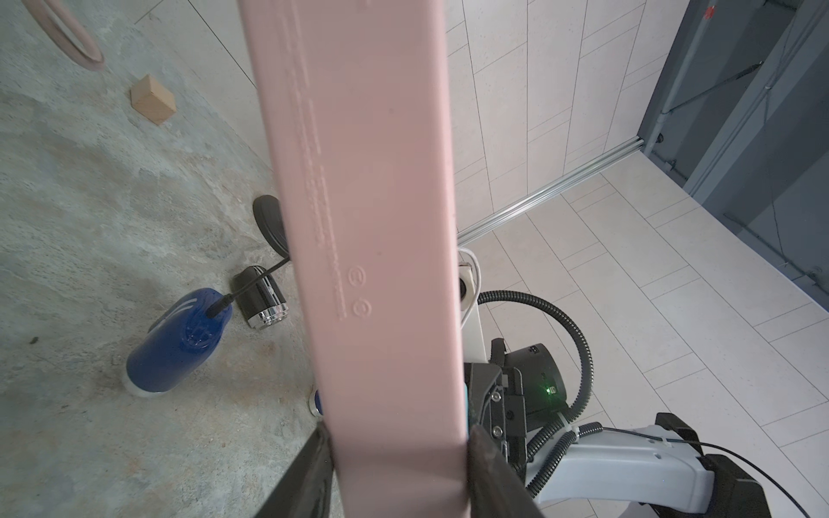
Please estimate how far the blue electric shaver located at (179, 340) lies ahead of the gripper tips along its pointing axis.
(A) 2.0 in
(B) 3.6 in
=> (B)
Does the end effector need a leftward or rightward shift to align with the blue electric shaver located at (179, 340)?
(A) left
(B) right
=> (A)
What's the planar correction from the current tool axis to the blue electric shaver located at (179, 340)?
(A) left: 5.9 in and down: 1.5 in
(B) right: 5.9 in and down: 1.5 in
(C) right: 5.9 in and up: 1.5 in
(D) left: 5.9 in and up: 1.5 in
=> (A)
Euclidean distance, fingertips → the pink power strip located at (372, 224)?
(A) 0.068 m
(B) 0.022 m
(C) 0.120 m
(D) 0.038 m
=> (A)
